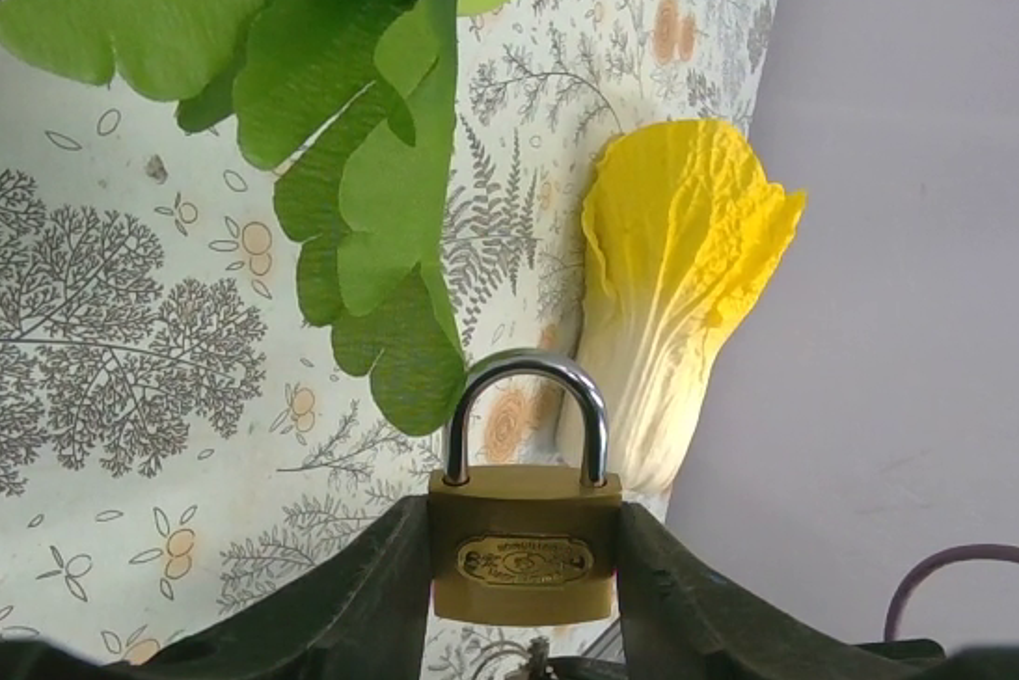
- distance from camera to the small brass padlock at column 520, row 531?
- ~13.5 cm.
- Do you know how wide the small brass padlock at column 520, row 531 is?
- ~3.5 cm.
